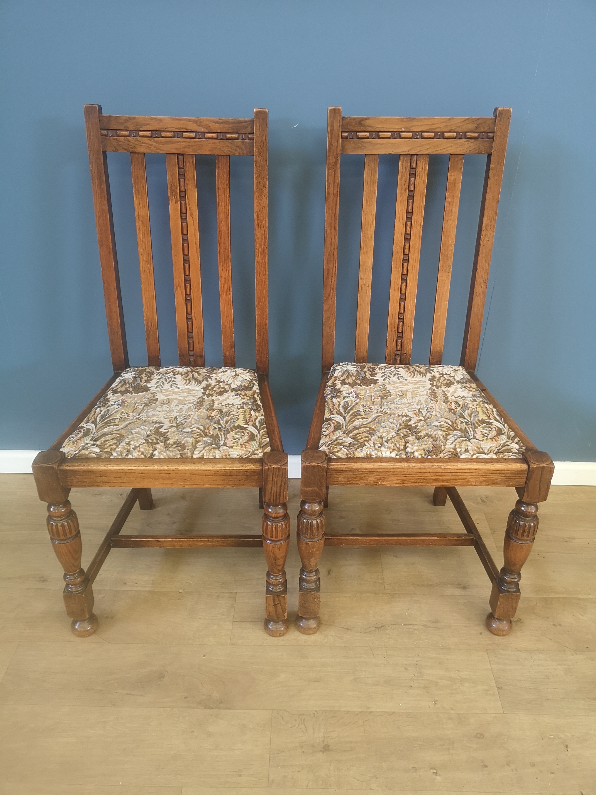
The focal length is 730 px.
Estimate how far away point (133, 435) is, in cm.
138.6
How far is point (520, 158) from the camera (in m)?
1.615
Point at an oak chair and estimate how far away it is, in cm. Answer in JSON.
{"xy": [183, 395], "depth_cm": 150.9}
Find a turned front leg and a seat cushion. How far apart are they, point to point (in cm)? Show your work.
Turned front leg: pixel (275, 541), depth ~ 139.4 cm
Seat cushion: pixel (175, 415), depth ~ 144.3 cm
Offset in the image plane ~ 31.4 cm
Depth offset = 144.3 - 139.4 = 4.9 cm
Total distance = sqrt(offset in the image plane**2 + depth offset**2) = sqrt(31.4**2 + 4.9**2) = 31.8 cm
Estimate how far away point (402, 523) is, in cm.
181.0
